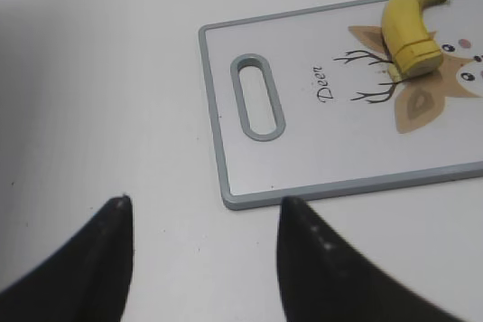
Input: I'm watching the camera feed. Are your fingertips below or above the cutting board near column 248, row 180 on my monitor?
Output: Below
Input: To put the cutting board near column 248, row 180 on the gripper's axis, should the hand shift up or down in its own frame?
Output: Down
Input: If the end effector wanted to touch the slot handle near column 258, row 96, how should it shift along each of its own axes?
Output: Right by 5.6 cm, down by 6.3 cm, forward by 30.7 cm
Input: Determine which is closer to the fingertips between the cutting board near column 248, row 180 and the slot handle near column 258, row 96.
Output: The cutting board
